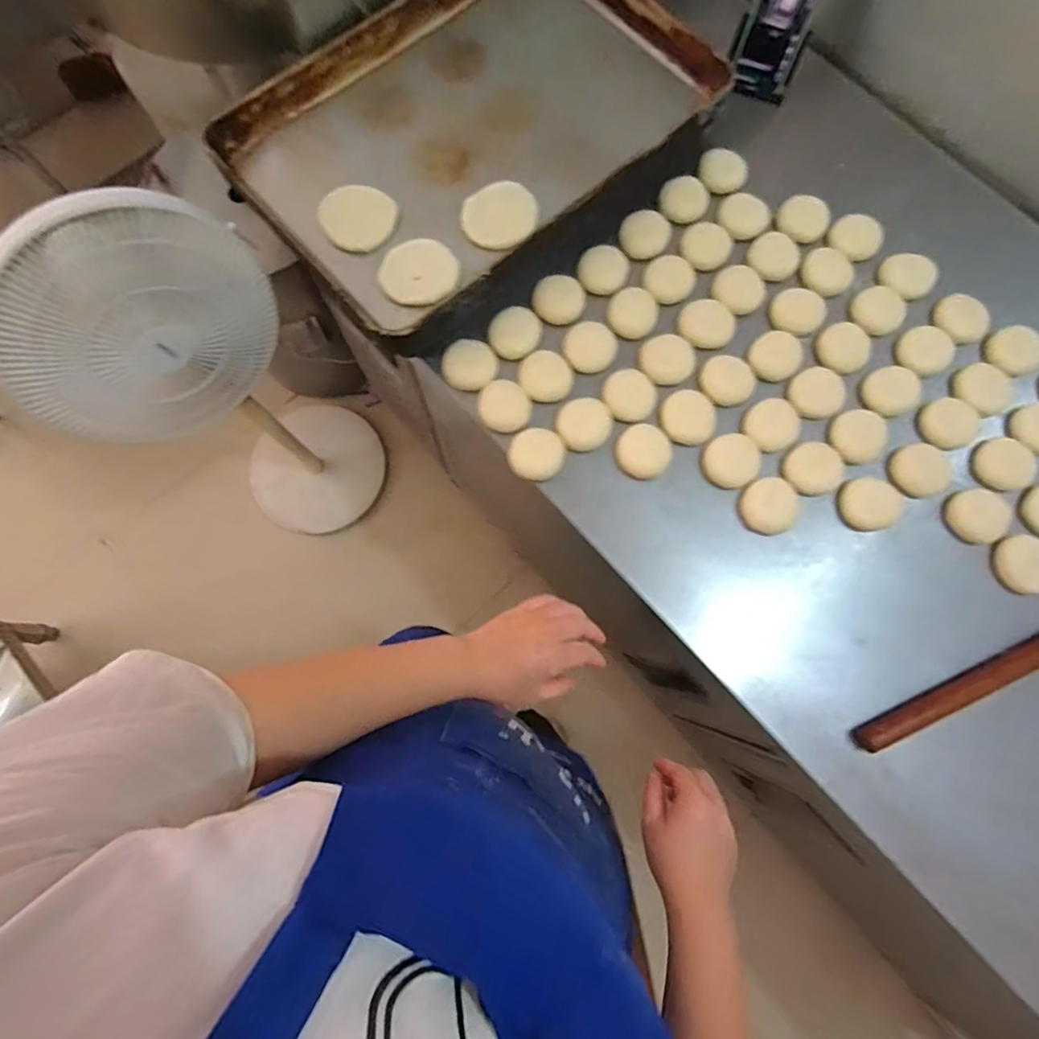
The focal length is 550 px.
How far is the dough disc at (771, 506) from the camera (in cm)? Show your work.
Opposite edges: (736, 506), (799, 506)
Actual span: about 7.6 cm
Span in pixels = 799 - 736 = 63 px
Distance from the camera = focal length * actual span / span in pixels = 550 * 7.6 / 63 = 66.3 cm
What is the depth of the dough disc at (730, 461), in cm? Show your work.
Opposite edges: (700, 461), (761, 461)
Actual span: about 7.6 cm
Span in pixels = 761 - 700 = 61 px
Distance from the camera = focal length * actual span / span in pixels = 550 * 7.6 / 61 = 68.5 cm
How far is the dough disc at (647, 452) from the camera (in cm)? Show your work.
Opposite edges: (614, 452), (672, 452)
Actual span: about 7.2 cm
Span in pixels = 672 - 614 = 58 px
Distance from the camera = focal length * actual span / span in pixels = 550 * 7.2 / 58 = 68.3 cm
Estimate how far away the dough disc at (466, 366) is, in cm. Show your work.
Opposite edges: (440, 366), (499, 366)
Actual span: about 7.5 cm
Span in pixels = 499 - 440 = 59 px
Distance from the camera = focal length * actual span / span in pixels = 550 * 7.5 / 59 = 69.9 cm
